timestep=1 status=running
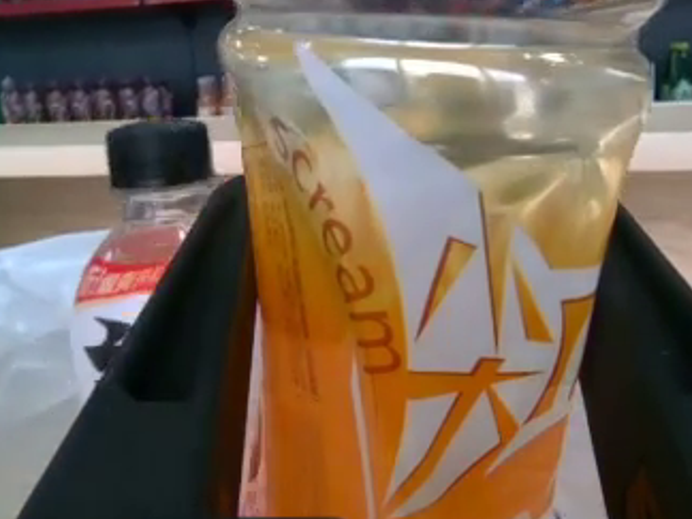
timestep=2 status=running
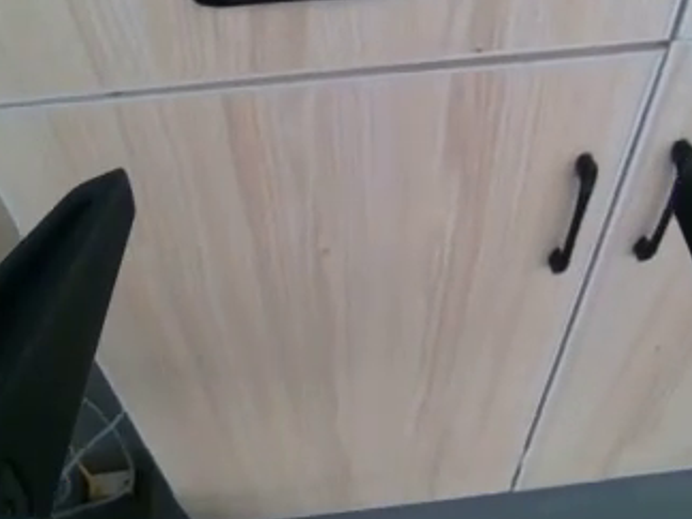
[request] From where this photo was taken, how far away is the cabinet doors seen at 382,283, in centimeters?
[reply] 66.4
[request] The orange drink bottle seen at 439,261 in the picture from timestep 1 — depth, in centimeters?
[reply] 8.7
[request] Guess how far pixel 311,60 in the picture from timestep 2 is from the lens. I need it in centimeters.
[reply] 43.5
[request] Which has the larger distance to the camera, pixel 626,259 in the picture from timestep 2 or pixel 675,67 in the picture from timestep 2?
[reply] pixel 626,259 in the picture from timestep 2
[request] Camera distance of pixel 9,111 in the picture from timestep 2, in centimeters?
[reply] 44.0
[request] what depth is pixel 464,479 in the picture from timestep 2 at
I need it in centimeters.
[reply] 113.6
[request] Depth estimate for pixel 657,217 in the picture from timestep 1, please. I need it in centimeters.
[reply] 44.9
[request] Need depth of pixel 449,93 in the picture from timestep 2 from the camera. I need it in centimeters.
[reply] 47.4
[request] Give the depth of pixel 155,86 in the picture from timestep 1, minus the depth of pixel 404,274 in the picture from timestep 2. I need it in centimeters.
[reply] 122.8
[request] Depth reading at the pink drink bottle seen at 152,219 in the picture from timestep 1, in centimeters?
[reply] 20.7
